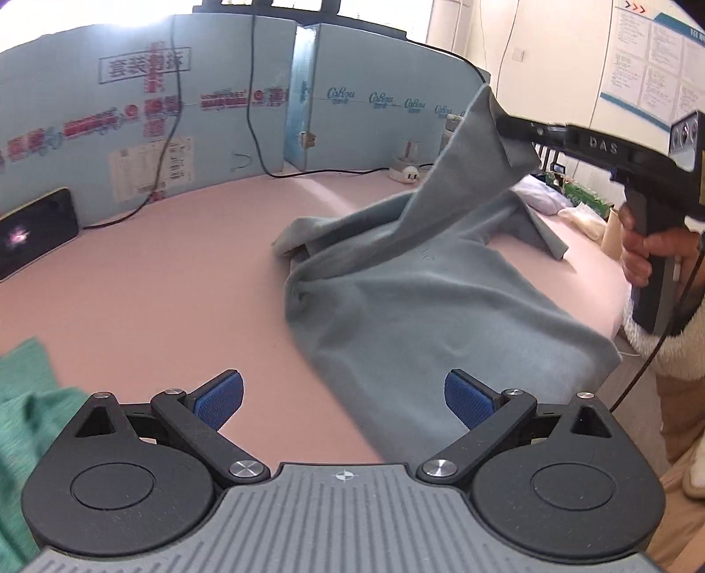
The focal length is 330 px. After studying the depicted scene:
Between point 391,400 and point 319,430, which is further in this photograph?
point 391,400

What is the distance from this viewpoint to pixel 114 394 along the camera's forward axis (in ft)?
0.608

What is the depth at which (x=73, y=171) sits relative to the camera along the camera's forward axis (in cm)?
29.4

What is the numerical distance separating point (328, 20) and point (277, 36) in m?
0.125

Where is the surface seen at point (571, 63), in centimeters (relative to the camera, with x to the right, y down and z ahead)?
(138.9, -139.6, 123.0)

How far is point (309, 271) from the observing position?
0.289 meters

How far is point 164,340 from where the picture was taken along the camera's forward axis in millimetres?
233

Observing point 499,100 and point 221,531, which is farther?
point 499,100

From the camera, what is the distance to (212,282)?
29.7 cm

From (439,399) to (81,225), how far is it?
0.470m

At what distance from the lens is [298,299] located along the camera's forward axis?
0.902ft

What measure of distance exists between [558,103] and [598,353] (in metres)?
1.992

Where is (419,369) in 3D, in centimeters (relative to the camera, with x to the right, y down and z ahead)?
(5.9, 5.6, 23.9)

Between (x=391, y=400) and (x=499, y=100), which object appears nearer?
(x=391, y=400)

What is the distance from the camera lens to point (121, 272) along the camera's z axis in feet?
0.942

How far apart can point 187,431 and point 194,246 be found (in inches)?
12.20

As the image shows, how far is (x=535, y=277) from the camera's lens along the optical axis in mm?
390

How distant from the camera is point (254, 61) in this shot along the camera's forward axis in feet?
1.273

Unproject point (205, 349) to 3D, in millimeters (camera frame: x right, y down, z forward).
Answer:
(-104, 42, 234)

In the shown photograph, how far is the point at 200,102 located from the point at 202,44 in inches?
3.51

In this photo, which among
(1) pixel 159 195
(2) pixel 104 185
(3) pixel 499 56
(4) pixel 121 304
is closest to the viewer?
(4) pixel 121 304

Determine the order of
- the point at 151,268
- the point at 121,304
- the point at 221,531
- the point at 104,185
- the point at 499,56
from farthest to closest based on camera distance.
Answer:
the point at 499,56
the point at 104,185
the point at 151,268
the point at 121,304
the point at 221,531

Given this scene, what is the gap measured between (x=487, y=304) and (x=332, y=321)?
0.170 meters
